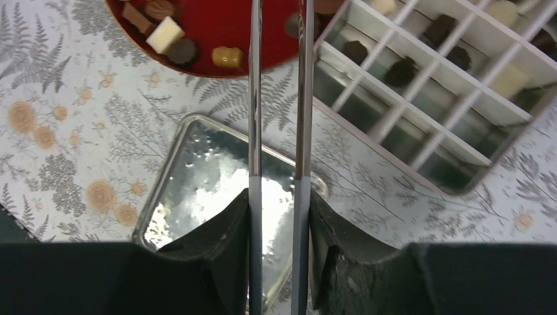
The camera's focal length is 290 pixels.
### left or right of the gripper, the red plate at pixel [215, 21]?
left

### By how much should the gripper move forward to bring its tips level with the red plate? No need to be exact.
233 mm

